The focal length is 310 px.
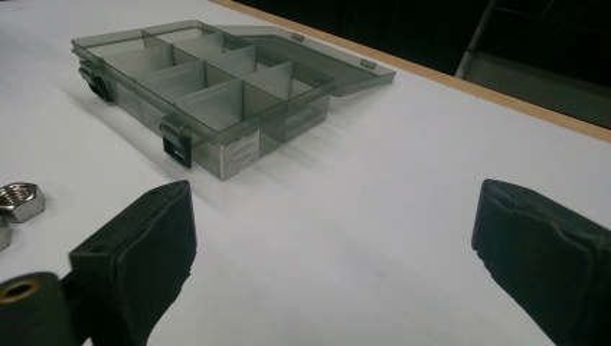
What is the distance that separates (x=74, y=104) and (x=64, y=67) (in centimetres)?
8.5

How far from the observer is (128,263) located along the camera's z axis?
0.197 ft

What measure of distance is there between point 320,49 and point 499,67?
1.286 metres

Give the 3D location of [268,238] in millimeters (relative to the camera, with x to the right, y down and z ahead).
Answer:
(-21, 39, 185)

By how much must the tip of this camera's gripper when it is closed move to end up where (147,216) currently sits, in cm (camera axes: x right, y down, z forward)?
(-4.4, 0.3, -4.3)

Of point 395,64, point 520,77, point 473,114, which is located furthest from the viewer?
point 520,77

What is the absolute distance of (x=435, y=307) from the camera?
164 mm

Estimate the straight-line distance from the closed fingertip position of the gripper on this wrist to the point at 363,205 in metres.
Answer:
0.110

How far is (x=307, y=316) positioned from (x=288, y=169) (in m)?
0.112

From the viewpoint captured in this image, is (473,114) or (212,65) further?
(473,114)

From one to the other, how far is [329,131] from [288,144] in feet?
0.146

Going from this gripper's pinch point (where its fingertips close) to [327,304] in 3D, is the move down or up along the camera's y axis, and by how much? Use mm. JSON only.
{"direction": "down", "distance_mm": 60}

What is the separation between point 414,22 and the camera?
1510mm

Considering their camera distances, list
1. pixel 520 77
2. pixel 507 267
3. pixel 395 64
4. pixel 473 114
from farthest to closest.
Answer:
pixel 520 77, pixel 395 64, pixel 473 114, pixel 507 267

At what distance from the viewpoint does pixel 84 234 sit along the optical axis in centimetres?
17.2

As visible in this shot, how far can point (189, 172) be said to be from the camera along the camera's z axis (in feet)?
0.721

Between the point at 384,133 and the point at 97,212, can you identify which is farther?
the point at 384,133

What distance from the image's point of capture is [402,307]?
0.529 feet

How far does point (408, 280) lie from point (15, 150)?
0.273 metres

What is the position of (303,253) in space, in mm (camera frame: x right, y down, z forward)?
(-1, 46, 180)

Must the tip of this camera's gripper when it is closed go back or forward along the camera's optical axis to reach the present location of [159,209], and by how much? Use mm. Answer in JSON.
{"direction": "back", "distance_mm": 39}

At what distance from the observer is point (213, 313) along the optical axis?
0.485 ft

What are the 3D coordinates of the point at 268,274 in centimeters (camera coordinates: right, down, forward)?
(-1.9, 5.4, 16.7)

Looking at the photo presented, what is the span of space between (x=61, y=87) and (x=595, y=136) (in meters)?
0.555

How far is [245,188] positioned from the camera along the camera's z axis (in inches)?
8.47

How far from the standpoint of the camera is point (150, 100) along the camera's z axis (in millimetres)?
218

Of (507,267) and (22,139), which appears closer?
(507,267)
